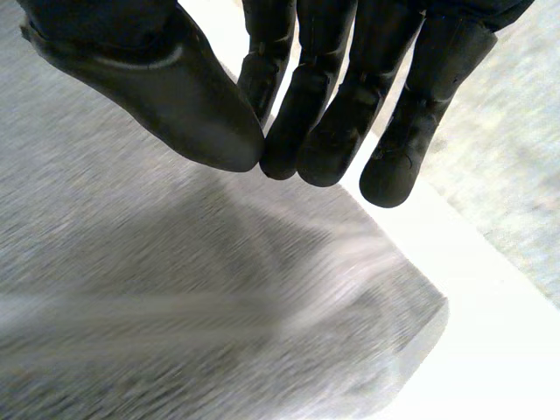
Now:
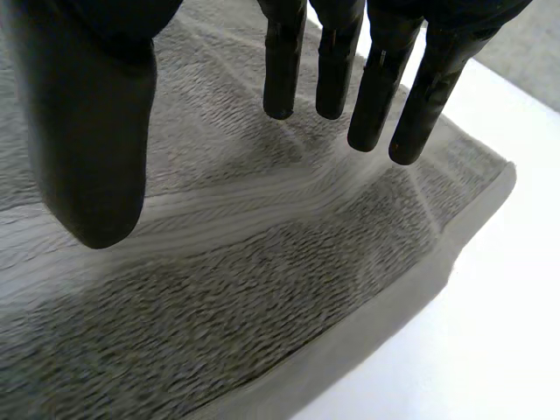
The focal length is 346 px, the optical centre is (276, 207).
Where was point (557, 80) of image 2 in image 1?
[481, 208]
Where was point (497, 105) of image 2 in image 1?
[435, 223]
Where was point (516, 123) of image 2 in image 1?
[450, 243]
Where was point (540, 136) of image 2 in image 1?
[468, 257]
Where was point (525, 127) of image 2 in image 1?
[456, 247]
